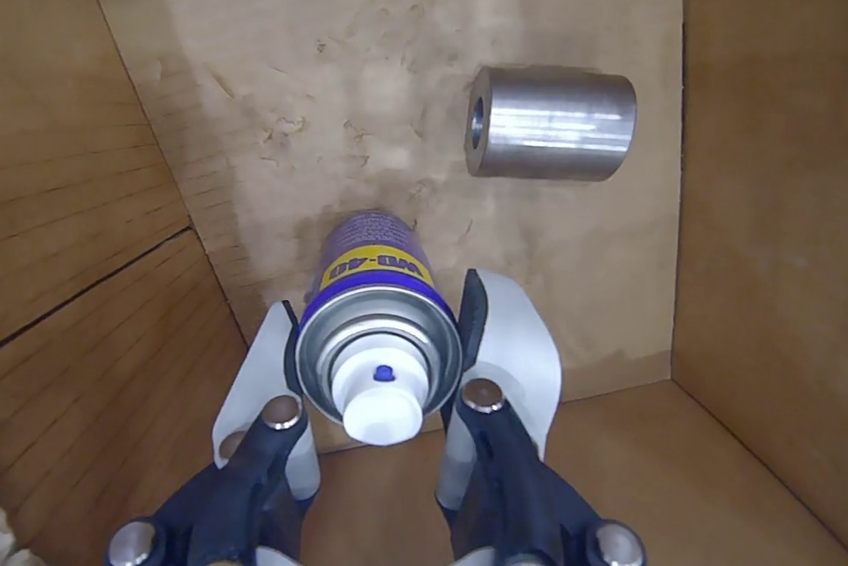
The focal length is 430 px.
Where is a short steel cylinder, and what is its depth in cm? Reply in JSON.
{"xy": [552, 122], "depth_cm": 15.1}
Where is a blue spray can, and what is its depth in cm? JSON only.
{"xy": [374, 301], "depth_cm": 10.0}
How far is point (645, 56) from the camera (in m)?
0.18
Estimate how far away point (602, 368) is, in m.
0.24
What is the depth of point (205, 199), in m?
0.20
